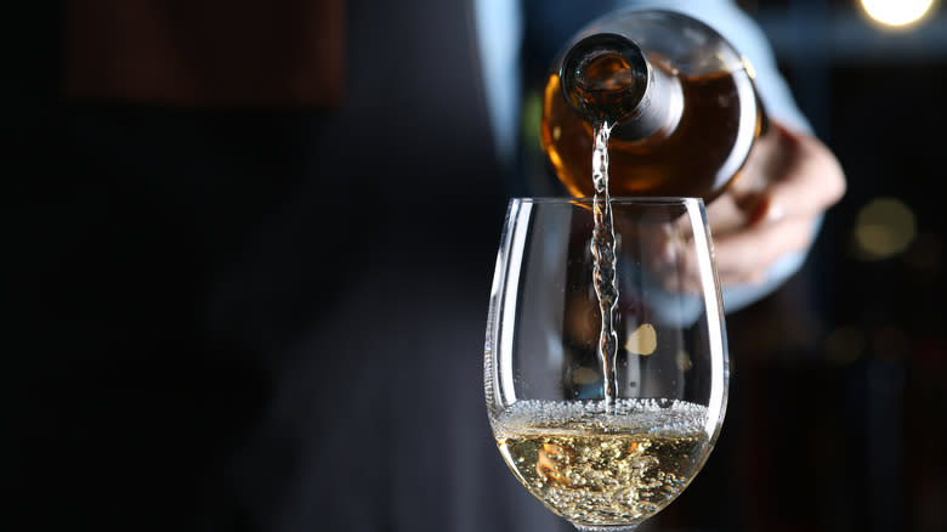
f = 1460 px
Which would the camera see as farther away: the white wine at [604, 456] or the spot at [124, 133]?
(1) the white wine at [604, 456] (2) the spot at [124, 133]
2
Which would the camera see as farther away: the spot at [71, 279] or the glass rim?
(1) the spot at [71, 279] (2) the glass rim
1
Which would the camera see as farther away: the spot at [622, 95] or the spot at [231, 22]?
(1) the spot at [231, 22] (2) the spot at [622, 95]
1
